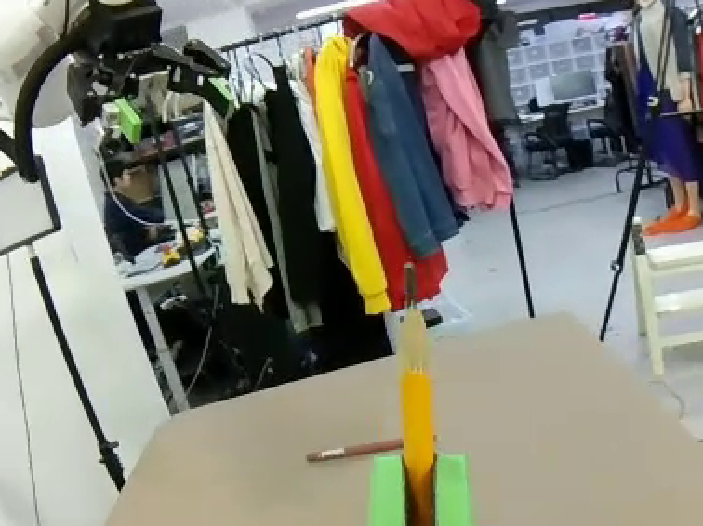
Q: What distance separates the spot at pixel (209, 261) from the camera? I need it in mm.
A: About 3093 mm
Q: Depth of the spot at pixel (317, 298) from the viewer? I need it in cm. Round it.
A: About 191 cm
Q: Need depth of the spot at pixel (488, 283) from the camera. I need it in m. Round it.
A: About 3.86 m
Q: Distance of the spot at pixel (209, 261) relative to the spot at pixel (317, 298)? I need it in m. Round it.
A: About 1.31 m
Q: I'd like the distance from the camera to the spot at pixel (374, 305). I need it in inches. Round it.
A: About 71 in
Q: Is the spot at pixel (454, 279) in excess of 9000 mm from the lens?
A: No
